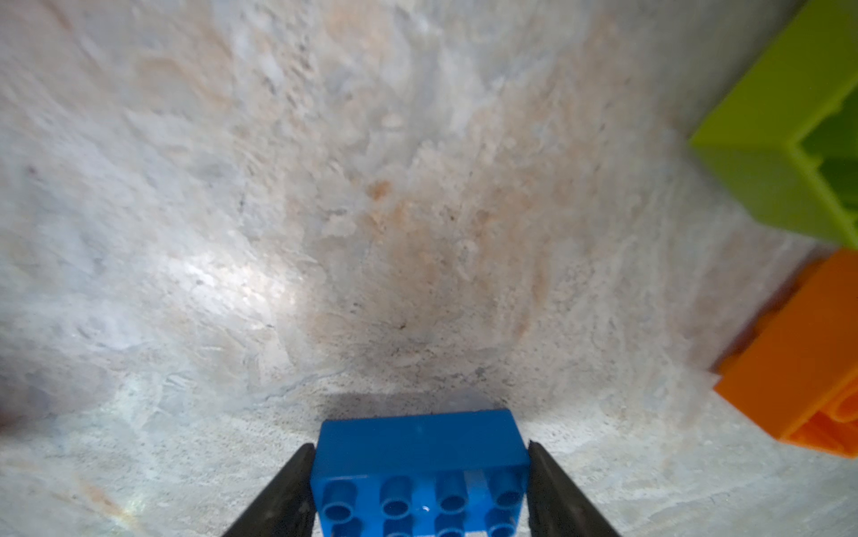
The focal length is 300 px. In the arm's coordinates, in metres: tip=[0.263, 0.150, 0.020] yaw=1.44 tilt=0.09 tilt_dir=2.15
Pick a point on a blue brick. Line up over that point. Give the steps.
Blue brick: pixel (412, 476)
Going straight down, the gripper lands at: (418, 456)
Error right in the image ≈ -0.002 m
Error up in the image ≈ 0.006 m (as if seen from straight overhead; perspective puts the point's pixel below the landing spot)
Image right, in the arm's axes = (cos(yaw), sin(yaw)) = (cos(1.44), sin(1.44)) = (0.130, 0.991)
Image up, in the arm's axes = (-sin(yaw), cos(yaw)) = (-0.991, 0.130)
Move = error right × image right + error up × image up = -0.002 × (0.130, 0.991) + 0.006 × (-0.991, 0.130) = (-0.006, -0.001) m
Goal = tip + move = (0.263, 0.150) + (-0.006, -0.001) = (0.257, 0.149) m
Distance to move = √((-0.006)² + (-0.001)²) = 0.006 m
Already lined up (within 0.02 m)? 0.006 < 0.02, so yes
